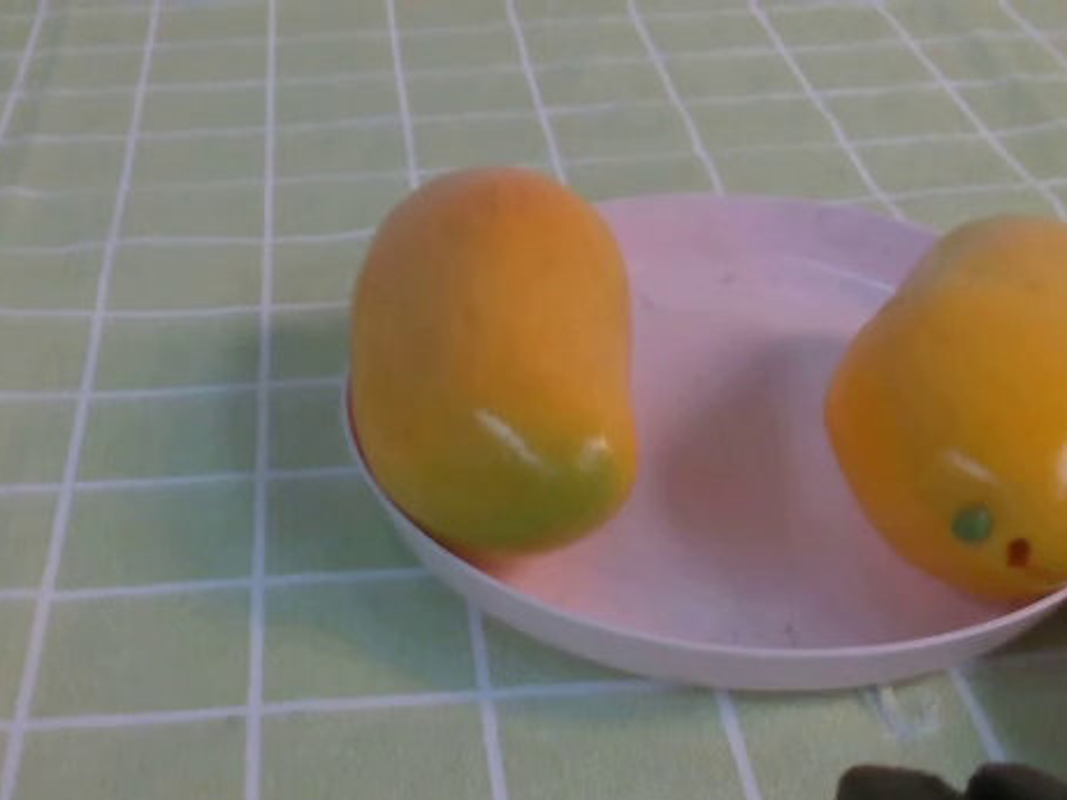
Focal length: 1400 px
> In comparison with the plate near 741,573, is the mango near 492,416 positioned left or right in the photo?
Left
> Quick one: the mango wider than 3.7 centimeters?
Yep
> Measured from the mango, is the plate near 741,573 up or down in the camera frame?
Down
